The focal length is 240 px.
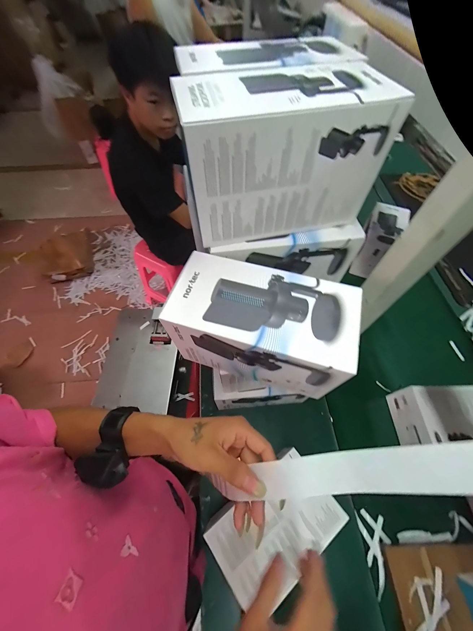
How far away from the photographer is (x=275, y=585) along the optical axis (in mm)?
254

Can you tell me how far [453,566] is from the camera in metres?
0.485

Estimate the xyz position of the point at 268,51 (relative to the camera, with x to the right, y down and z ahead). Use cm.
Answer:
(4.3, -35.2, 31.9)

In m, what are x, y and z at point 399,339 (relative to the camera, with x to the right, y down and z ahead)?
(0.547, 0.079, 0.800)

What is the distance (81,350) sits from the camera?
1.524 m

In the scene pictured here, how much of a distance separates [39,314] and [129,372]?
1.442m

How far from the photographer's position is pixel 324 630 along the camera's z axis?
218 mm

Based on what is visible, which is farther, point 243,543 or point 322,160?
point 243,543

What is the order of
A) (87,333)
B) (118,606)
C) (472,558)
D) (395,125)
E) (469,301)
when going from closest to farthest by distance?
(118,606) < (395,125) < (472,558) < (469,301) < (87,333)

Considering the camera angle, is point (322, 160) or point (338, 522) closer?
point (322, 160)

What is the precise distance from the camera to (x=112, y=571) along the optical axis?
230 millimetres

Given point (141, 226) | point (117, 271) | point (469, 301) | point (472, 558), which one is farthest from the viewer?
point (117, 271)

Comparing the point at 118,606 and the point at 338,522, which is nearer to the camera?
the point at 118,606

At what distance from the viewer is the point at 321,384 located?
12.30 inches

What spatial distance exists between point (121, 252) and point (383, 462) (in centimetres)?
214.0

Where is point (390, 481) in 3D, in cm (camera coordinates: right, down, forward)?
(12.6, 13.5, 19.5)

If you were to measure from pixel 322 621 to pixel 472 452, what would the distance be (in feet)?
0.705

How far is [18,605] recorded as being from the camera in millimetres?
160

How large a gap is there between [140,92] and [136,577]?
3.529 feet

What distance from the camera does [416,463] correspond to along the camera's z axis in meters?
0.187

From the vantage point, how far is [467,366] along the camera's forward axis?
0.733 m

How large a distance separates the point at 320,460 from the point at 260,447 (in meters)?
0.062

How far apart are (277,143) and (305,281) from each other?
6.08 inches
